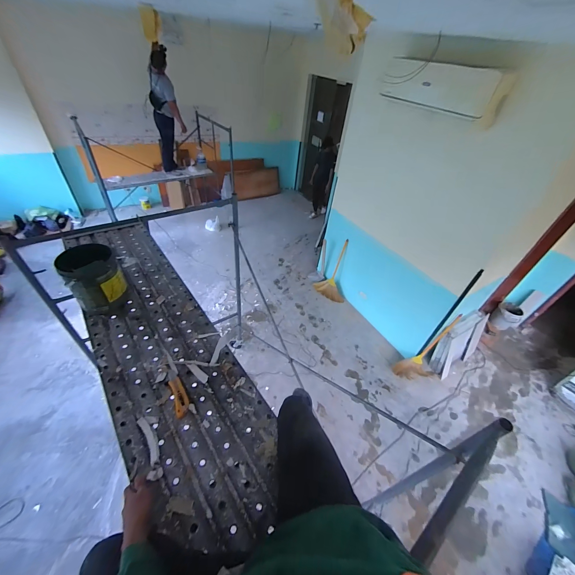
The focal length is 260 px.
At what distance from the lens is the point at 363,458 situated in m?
2.274

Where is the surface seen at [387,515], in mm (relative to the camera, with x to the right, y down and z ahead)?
(775, 1765, 2025)

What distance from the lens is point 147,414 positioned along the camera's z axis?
0.736 metres

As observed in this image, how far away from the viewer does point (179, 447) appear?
0.688 metres

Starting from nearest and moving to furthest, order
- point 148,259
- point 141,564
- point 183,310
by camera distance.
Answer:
point 141,564 → point 183,310 → point 148,259

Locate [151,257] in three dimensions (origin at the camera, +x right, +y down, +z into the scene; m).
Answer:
(-0.649, -0.144, 1.253)

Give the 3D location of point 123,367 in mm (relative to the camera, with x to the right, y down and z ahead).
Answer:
(-523, 255, 837)

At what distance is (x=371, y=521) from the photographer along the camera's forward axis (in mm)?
466

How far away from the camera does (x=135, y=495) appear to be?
587 mm

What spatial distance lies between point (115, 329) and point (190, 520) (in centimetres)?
64.9

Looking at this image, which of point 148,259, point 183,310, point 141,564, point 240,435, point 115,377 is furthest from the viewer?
point 148,259

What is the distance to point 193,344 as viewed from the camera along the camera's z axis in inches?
36.14

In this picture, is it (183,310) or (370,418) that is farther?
(370,418)

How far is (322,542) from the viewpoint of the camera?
431 millimetres

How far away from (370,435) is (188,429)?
2253mm

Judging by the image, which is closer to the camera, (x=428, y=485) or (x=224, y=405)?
(x=224, y=405)

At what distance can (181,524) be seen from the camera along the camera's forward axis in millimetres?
579

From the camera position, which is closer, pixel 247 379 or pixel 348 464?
pixel 247 379

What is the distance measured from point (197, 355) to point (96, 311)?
432 millimetres

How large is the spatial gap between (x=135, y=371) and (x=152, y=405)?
138 mm

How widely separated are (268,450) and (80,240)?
4.370 ft

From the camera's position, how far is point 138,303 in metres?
1.035

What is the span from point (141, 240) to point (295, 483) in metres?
1.263
